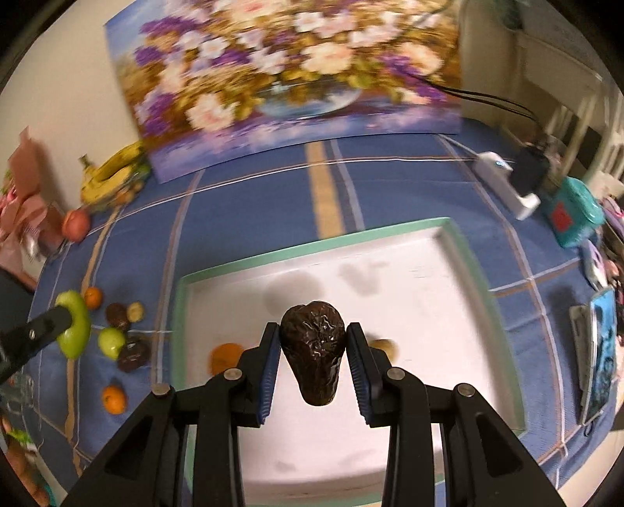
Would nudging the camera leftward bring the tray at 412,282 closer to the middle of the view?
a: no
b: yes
a
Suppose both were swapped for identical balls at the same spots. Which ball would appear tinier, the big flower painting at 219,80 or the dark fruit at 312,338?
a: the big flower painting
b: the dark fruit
a
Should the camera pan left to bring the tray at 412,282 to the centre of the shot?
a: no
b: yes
a
